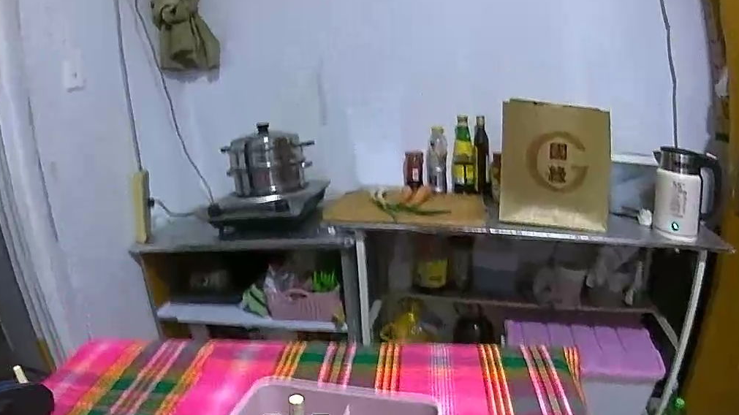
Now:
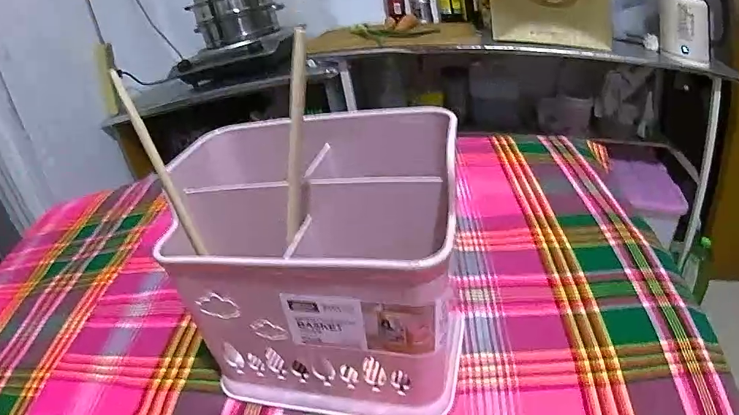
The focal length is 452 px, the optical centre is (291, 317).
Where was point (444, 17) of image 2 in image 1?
[457, 187]
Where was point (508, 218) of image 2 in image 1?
out of view
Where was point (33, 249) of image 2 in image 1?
[70, 385]
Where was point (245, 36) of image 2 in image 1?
[273, 190]
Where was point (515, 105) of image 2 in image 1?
[514, 276]
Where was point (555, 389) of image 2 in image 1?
out of view
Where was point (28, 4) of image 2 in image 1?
[79, 117]
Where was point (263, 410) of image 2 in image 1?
out of view
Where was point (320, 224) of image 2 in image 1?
out of view
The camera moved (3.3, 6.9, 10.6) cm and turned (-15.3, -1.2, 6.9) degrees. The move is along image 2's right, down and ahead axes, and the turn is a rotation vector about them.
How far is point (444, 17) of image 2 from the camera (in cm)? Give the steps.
In image 1: (457, 187)
Lens distortion: too large to triangulate
Depth: about 109.4 cm
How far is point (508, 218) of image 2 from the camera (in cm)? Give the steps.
In image 1: out of view, so can't triangulate
Depth: about 34.9 cm
